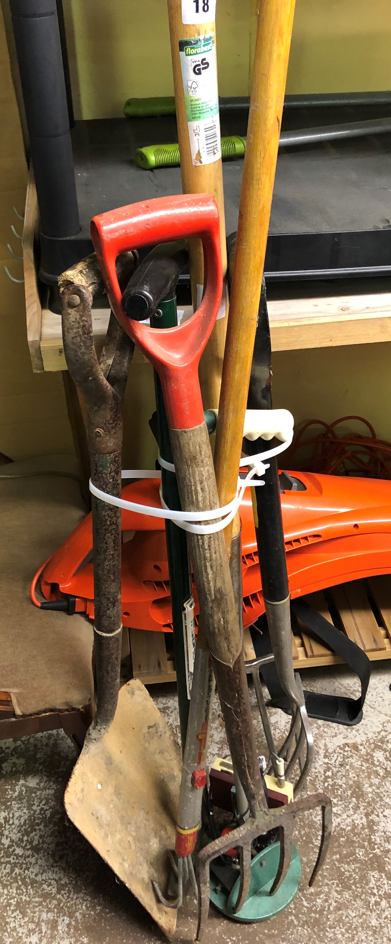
What distance is there between the white cable tie at pixel column 193, row 517 and the shovel blade at pixel column 130, row 797, in inches? Leave out the unit.
23.1

Guess the length of the shovel blade at pixel column 130, row 797. Report lengths in inches. Leave out the unit.
15.3

Is the white cable tie at pixel column 193, row 517 nearer the camera than the green metal shaft at pixel column 173, row 539, or is it the reverse?
white cable tie

depth of the teal plastic disc
Report lengths in inches. Leave out the unit.
51.1

